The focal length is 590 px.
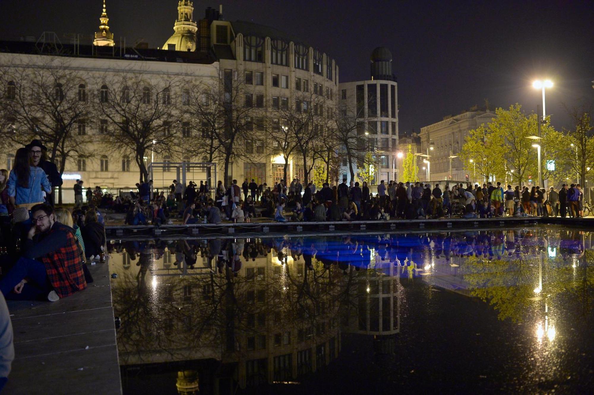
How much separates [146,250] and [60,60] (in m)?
40.8

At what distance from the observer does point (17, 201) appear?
367 inches

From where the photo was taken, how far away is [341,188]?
27000 mm

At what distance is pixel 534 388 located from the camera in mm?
4738

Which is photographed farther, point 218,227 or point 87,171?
point 87,171

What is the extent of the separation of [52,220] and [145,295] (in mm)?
2454

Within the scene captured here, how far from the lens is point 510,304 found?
821 cm

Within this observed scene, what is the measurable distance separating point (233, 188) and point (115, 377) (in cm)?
2242

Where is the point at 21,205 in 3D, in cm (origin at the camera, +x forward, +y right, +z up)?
(926, -435, -13)

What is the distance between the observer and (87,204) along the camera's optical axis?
87.7 ft

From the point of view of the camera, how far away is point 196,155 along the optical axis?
1606 inches

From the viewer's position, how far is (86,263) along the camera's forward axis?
11.2m

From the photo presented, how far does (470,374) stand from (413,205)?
2256 cm

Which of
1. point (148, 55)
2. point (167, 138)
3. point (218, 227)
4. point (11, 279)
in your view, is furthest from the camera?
point (148, 55)

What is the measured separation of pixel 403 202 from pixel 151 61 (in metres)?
37.5

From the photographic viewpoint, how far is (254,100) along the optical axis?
66188 millimetres

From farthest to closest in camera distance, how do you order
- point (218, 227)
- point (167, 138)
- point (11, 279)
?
1. point (167, 138)
2. point (218, 227)
3. point (11, 279)

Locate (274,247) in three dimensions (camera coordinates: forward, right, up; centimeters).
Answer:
(1725, -66, -148)

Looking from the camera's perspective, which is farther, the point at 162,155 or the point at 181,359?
the point at 162,155

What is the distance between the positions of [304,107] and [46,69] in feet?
102

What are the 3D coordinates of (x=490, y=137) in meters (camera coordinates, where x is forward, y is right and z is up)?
(56.72, 18.68, 5.77)

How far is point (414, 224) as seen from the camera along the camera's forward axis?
26.7 meters

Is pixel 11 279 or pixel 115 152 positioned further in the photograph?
pixel 115 152
